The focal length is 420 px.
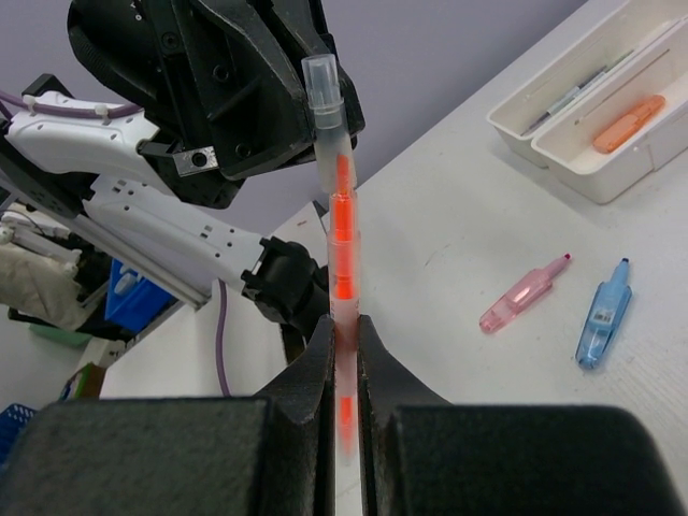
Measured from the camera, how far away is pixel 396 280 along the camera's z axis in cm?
56.7

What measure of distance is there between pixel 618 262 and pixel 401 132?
0.467 metres

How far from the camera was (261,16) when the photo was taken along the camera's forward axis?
129 millimetres

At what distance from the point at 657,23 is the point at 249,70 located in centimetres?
63.8

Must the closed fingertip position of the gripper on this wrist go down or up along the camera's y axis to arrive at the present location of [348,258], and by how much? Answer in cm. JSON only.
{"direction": "up", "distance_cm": 2.0}

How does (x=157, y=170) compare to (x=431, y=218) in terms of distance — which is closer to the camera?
(x=157, y=170)

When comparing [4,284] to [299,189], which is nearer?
[299,189]

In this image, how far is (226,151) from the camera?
0.155 m

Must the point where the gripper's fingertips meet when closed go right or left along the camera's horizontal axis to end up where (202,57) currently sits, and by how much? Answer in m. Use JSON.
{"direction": "left", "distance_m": 0.050}

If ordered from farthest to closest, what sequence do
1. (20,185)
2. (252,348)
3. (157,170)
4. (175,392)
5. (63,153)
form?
(175,392) > (252,348) > (20,185) > (63,153) > (157,170)

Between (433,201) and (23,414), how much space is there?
8.030 feet

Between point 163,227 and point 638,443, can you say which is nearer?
point 638,443

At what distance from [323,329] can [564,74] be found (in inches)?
22.49

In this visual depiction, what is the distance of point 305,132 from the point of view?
112mm

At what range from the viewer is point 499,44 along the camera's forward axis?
0.718 metres

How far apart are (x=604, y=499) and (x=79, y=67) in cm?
72.8

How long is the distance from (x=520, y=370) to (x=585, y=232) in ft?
0.538

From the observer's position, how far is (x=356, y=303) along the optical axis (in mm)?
133

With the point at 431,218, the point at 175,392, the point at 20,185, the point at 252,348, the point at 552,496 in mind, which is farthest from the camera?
the point at 175,392

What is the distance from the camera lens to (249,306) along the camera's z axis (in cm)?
73.7

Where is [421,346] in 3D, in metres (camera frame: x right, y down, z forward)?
(0.079, 0.093, 0.481)

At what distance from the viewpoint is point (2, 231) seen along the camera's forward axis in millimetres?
1241

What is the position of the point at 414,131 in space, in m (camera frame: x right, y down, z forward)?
(0.113, -0.243, 0.773)

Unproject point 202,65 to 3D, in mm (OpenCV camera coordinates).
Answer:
(-52, -70, 146)

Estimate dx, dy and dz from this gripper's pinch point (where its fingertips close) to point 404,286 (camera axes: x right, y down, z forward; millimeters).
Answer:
(69, 11, 403)

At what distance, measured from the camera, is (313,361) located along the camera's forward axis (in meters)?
0.100

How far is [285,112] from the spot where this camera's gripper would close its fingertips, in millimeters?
71
